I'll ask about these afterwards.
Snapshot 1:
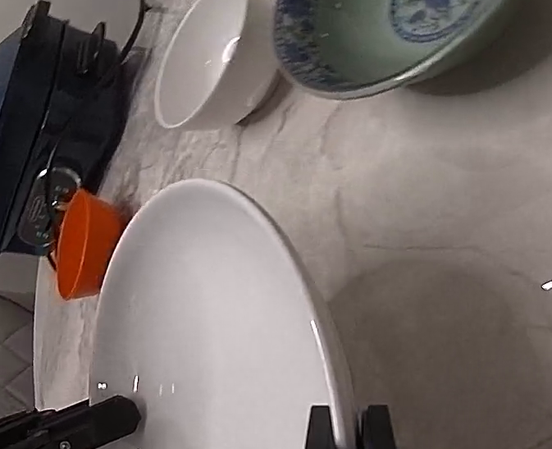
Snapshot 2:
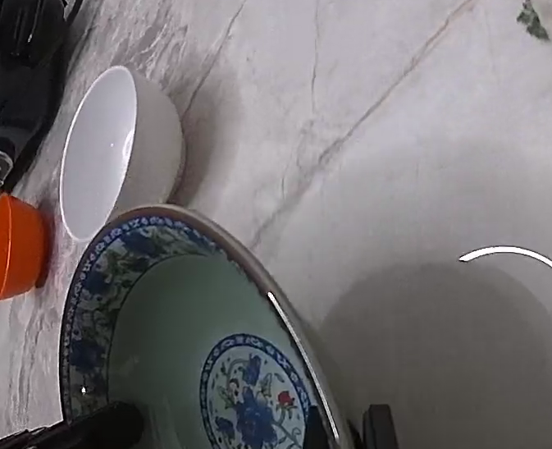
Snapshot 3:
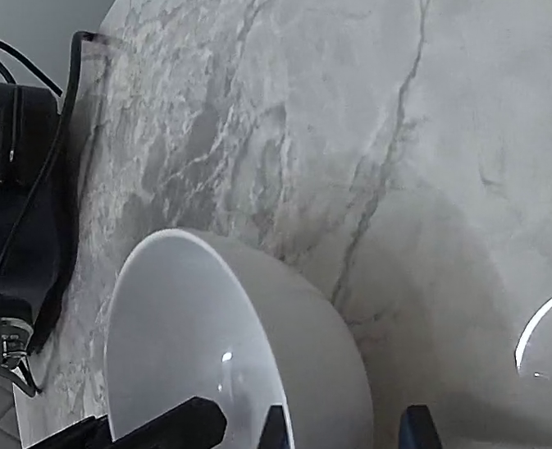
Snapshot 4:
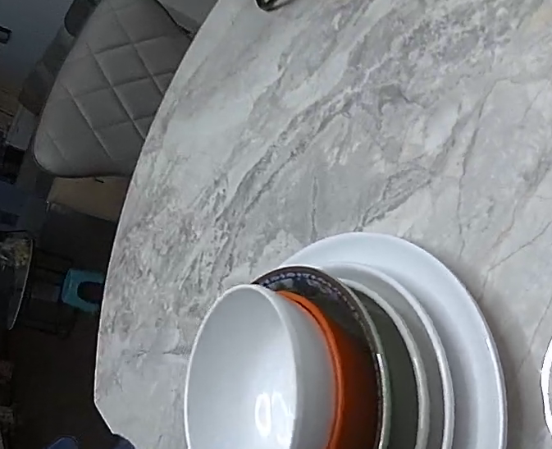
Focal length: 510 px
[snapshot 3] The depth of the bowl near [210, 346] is 18 cm.
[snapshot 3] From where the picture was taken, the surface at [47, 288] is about 39 cm away.
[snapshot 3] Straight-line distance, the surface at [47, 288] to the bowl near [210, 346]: 27 cm.
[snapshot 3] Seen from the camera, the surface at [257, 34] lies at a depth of 20 cm.
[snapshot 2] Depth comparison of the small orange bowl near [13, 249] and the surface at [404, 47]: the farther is the small orange bowl near [13, 249].
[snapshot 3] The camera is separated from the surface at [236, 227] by 20 cm.
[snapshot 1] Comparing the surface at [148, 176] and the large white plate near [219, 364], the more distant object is the surface at [148, 176].
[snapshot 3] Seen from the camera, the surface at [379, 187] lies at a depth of 14 cm.
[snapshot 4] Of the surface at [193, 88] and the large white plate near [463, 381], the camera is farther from the surface at [193, 88].
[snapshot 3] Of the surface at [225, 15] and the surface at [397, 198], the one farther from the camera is the surface at [225, 15].
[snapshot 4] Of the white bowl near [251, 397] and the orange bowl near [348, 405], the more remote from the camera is the white bowl.
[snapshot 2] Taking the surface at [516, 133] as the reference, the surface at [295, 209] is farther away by 7 cm.
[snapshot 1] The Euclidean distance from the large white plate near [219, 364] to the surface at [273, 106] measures 19 cm.
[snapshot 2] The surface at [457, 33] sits 19 cm from the camera.
